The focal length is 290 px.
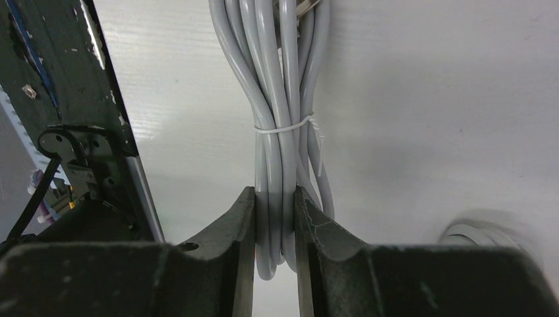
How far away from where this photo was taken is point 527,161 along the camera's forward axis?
0.16 metres

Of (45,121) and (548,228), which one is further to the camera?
(45,121)

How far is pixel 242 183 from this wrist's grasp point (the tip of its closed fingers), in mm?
87

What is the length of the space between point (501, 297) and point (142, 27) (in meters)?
0.22

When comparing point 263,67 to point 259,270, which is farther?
point 259,270

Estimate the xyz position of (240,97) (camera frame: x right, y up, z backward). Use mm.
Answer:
(-25, 42, -191)

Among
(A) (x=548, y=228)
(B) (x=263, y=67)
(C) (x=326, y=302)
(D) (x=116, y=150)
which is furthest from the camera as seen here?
(D) (x=116, y=150)

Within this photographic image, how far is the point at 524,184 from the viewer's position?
0.563ft

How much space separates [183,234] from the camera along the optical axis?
28.9 centimetres

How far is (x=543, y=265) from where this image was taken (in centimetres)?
19.7

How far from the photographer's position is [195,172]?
239mm

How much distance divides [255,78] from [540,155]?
167 mm

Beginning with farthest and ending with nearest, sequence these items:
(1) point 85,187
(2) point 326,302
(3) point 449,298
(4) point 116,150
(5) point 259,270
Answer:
(1) point 85,187, (4) point 116,150, (5) point 259,270, (2) point 326,302, (3) point 449,298

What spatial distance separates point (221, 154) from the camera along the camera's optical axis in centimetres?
22.2

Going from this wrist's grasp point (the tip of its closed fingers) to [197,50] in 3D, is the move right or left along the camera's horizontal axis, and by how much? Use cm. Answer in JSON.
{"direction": "left", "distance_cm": 5.0}

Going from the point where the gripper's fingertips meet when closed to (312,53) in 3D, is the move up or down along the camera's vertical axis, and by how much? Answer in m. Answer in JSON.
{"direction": "up", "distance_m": 0.067}

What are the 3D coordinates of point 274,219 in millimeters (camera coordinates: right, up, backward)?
(-2, -28, -133)

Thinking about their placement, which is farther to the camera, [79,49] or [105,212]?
[105,212]

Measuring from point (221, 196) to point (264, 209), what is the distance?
4.76 inches

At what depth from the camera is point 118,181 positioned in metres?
0.26

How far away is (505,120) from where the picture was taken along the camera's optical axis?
0.511ft

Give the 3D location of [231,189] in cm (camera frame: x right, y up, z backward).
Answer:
(-3.9, -2.5, -23.8)

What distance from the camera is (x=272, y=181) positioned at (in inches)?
5.15

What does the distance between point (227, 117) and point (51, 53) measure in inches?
5.63

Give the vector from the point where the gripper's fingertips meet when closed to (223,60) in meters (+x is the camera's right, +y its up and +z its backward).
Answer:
(-0.033, 0.080, -0.031)

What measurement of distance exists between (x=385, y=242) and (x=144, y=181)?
0.22 meters

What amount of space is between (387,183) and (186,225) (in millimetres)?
193
